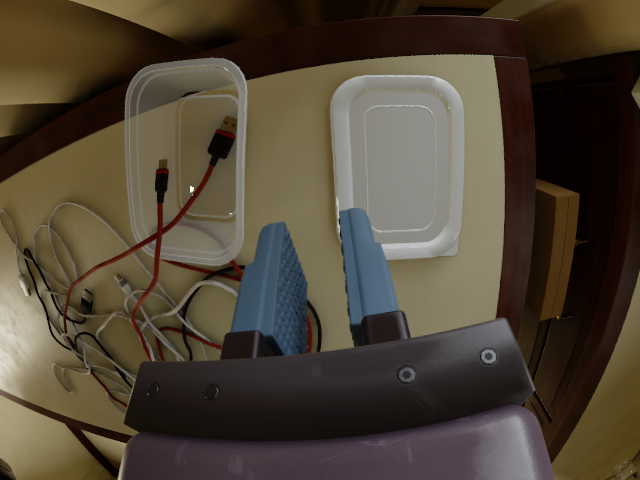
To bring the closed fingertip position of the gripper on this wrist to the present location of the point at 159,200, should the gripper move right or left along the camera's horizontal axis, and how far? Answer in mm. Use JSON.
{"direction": "left", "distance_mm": 110}

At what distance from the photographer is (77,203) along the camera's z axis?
0.807 ft

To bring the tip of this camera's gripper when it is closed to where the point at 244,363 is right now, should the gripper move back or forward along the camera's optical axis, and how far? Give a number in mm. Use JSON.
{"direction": "back", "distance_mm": 64}

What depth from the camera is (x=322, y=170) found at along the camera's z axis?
22.7cm

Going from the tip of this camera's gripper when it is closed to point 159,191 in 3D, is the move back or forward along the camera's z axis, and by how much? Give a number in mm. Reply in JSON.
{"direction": "forward", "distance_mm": 62}

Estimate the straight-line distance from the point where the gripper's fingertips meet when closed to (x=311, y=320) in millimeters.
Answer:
157

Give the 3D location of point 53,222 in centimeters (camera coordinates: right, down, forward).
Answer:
(-29.5, -1.9, 25.8)

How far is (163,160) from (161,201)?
0.094ft

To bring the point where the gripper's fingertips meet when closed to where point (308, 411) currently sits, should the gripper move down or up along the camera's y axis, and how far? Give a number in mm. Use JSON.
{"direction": "down", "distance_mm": 30}

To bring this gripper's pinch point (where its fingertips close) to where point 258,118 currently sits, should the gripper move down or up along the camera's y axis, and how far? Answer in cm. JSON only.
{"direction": "up", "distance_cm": 9.4}

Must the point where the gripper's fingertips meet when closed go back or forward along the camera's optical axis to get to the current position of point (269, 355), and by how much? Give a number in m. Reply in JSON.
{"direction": "back", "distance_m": 0.048}

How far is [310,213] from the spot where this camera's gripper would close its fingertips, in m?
0.111

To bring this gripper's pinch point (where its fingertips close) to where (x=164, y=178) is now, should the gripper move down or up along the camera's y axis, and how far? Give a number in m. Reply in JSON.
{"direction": "up", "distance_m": 0.046}

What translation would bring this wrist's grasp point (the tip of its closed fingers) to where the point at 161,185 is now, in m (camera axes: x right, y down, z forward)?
(-0.108, -0.042, 0.061)

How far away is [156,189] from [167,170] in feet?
0.050

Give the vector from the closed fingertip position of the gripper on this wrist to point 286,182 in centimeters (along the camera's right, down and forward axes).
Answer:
(-2.6, -4.8, 10.0)

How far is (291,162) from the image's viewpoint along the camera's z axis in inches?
8.90

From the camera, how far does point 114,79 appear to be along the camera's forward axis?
0.824 feet

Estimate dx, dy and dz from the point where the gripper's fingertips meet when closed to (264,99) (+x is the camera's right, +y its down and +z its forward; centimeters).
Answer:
(-4.1, -10.7, 7.9)
